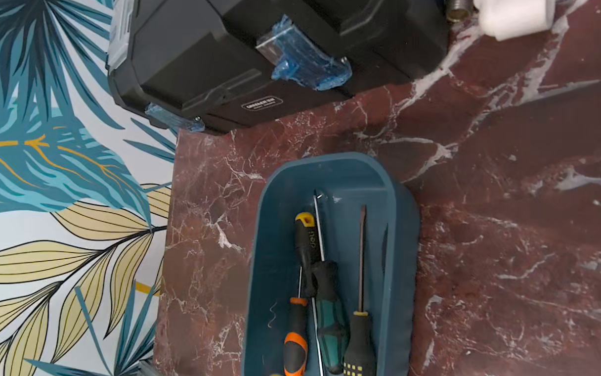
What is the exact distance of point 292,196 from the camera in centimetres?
37.0

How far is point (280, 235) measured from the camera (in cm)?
36.9

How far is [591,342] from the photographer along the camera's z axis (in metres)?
0.204

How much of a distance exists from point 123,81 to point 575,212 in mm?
462

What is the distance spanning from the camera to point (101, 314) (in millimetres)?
631

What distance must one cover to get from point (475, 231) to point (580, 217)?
6.2 cm

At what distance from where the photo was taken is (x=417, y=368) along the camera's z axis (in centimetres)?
27.2

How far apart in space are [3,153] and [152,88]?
0.374 metres

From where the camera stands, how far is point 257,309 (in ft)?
1.127

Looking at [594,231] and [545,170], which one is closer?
[594,231]

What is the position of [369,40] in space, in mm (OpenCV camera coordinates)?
(48, -94, 248)

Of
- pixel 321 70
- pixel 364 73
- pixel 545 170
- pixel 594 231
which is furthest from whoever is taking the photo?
pixel 364 73

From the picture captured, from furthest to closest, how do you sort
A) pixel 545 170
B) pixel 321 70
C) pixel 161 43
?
pixel 161 43, pixel 321 70, pixel 545 170

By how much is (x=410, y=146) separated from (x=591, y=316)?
17.4 cm

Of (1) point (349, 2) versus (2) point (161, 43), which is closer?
(1) point (349, 2)

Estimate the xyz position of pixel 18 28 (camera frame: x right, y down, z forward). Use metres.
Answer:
(-0.494, -0.256, 0.588)

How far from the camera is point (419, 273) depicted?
0.287m

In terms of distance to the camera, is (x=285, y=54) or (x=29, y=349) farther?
(x=29, y=349)

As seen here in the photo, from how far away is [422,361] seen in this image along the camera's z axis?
270 millimetres

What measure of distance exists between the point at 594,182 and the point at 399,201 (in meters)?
0.118

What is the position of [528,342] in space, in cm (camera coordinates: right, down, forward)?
(15.5, 9.9, 22.5)

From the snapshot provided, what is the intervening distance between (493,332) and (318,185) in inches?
7.90

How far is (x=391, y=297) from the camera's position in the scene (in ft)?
0.766
